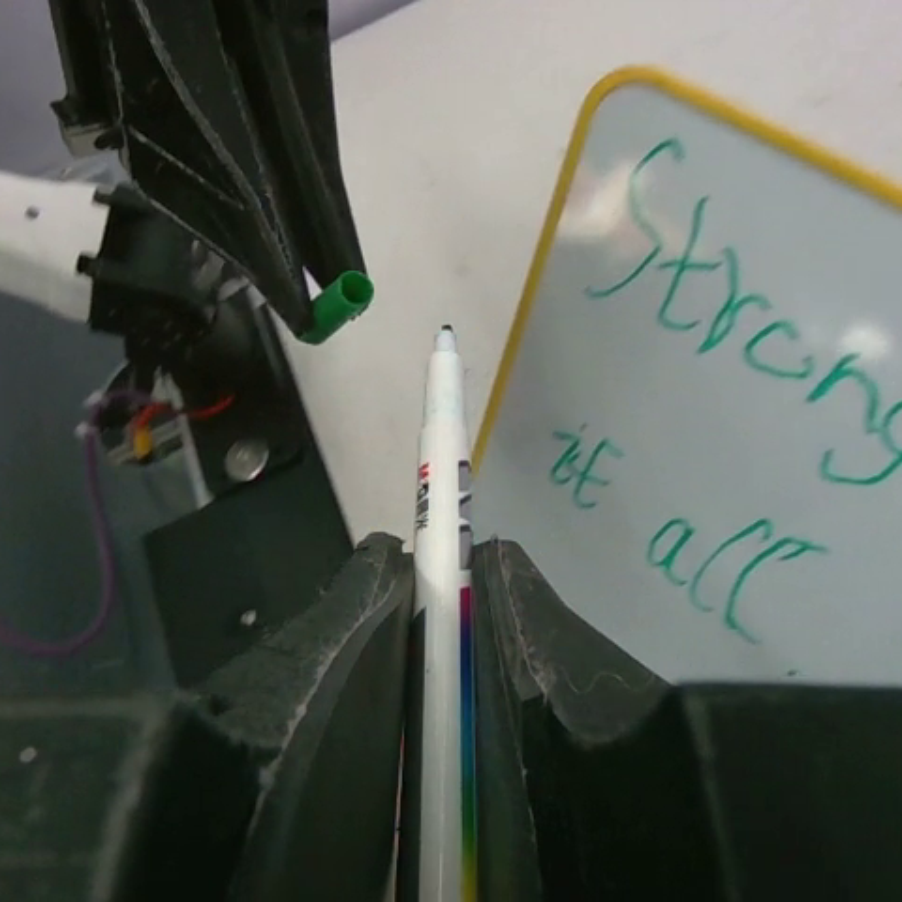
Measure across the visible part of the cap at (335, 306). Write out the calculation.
Real span ≈ 2.8 cm
Endpoints: (299, 338), (368, 278)
Span in pixels = √((368 - 299)² + (338 - 278)²) = 91 px
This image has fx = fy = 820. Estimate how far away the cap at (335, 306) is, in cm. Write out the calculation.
Distance from the camera = focal length × real span / span in pixels = 820 × 2.8 / 91 = 25.2 cm
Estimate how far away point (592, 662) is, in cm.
8.4
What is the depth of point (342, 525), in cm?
51.9
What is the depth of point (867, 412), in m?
0.276
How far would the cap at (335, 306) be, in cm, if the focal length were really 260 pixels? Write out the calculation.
Distance from the camera = focal length × real span / span in pixels = 260 × 2.8 / 91 = 8.0 cm
